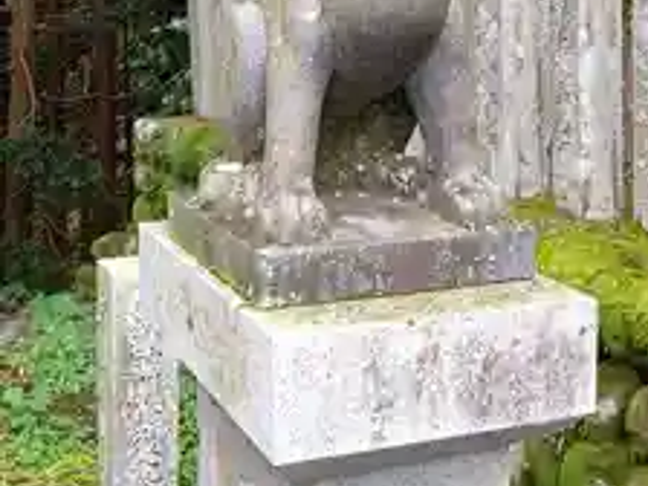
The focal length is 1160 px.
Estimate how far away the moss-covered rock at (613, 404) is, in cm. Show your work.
Edge pixels: (621, 361), (596, 440)
Real size ≈ 18.5 cm
Apparent size = √((621 − 596)² + (440 − 361)²) = 83 px
Depth = focal length × real size ÷ apparent size = 1160 × 18.5 ÷ 83 = 258.6 cm
